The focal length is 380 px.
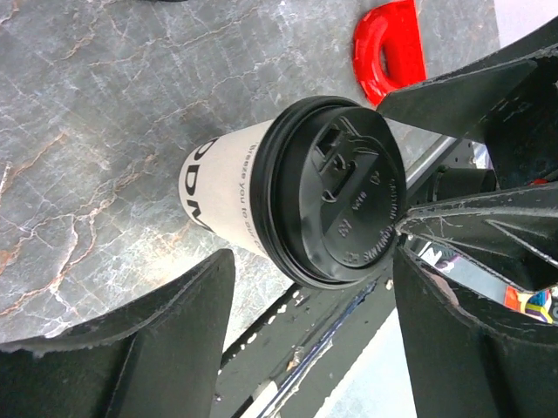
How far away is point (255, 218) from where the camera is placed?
158mm

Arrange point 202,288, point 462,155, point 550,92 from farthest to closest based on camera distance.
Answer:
point 462,155 → point 550,92 → point 202,288

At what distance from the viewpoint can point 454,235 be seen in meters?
0.158

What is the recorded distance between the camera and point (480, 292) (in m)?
0.554

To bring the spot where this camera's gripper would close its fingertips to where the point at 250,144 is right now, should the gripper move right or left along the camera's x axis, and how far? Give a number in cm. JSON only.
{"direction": "left", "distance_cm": 2.6}

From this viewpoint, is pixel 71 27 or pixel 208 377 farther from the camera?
pixel 71 27

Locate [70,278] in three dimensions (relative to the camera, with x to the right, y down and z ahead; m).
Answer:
(-0.110, 0.037, 0.211)

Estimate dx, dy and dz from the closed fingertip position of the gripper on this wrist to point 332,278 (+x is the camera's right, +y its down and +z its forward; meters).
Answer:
(0.010, 0.011, 0.015)

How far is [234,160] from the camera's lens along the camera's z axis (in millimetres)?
179

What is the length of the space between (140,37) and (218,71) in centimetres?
5.0

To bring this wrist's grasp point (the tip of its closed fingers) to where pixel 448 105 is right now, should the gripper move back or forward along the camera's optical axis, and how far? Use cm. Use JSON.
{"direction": "forward", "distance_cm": 4.3}

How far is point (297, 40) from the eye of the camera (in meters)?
0.291

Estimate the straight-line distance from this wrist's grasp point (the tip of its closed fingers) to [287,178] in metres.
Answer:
0.033

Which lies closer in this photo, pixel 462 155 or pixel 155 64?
pixel 155 64

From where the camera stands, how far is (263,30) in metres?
0.272

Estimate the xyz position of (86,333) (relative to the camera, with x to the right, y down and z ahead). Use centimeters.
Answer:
(-3.7, 2.4, 7.6)

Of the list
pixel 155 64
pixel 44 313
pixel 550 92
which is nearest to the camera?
pixel 550 92

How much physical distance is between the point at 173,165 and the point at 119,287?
0.079 metres

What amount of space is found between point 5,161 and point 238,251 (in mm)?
141

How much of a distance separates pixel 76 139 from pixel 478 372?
0.211 meters

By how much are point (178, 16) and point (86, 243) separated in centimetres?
14.3

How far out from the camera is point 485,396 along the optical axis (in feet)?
0.209

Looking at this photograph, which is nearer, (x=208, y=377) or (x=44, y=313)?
(x=208, y=377)

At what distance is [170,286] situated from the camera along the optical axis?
0.106 m

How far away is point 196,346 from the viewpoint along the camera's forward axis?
10.3 centimetres

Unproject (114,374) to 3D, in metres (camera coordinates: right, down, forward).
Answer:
(-0.026, 0.027, 0.063)

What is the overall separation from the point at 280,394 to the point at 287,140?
0.781 feet
